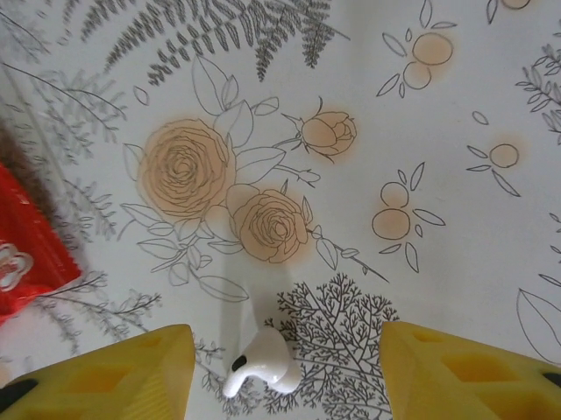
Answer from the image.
To get the red snack packet at [38, 264] out of the picture by the longest sideways route, do I slide it left or right?
[A] right
[B] left
Answer: A
Which side of the frame should the arm head for if it wants to avoid the red snack packet at [38, 264]: left or right?
[A] left
[B] right
Answer: B
